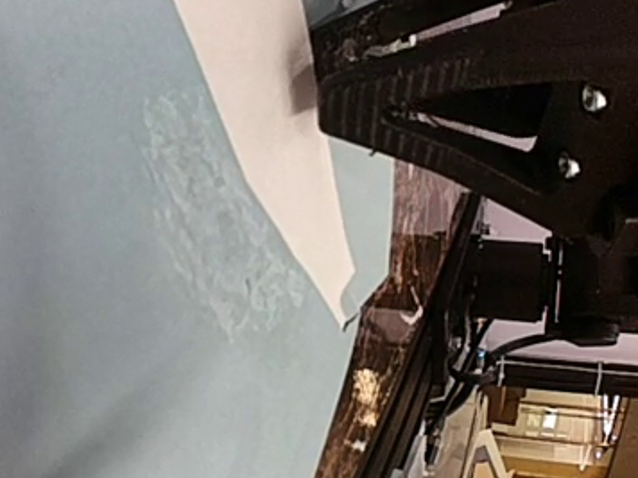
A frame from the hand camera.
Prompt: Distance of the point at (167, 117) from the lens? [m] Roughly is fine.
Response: 0.11m

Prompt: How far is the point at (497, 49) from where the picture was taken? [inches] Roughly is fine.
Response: 5in

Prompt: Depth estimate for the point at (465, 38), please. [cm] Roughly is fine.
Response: 13cm

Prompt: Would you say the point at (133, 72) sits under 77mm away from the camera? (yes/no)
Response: no

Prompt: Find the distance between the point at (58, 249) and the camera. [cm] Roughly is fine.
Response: 9cm

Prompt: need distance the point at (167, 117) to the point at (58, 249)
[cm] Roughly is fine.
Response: 4cm

